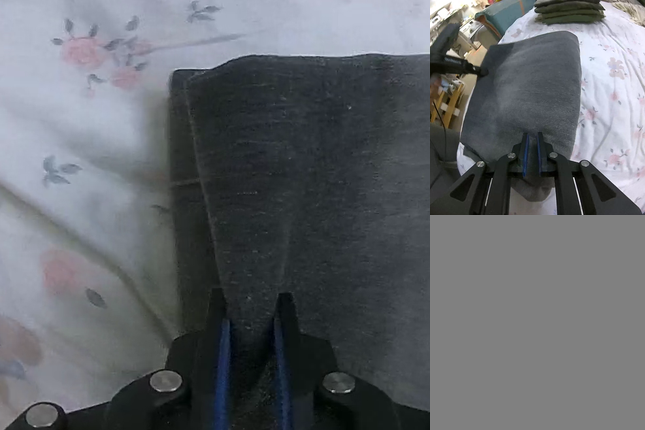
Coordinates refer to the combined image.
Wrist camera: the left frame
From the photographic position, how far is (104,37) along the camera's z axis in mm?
191

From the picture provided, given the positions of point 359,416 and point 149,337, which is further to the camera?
point 149,337

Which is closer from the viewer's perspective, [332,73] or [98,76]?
[332,73]

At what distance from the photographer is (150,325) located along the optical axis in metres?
0.176

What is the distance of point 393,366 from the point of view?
0.138 m

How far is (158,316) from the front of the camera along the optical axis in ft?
0.583

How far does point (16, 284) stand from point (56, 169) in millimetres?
54

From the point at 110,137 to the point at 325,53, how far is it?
139mm

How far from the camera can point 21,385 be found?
5.78 inches

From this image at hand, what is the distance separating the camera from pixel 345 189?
0.433ft

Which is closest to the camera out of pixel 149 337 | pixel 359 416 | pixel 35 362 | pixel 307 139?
pixel 359 416

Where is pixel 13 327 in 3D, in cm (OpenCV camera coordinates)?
(-8.7, 4.8, 15.2)

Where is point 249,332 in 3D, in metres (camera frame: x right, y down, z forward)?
(0.009, 0.030, 0.100)

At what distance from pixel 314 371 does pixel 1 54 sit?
196 millimetres

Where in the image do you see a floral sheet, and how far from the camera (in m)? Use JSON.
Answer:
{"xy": [18, 0], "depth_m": 0.178}

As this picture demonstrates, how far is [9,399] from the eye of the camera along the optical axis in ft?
0.471

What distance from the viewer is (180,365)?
0.267 ft
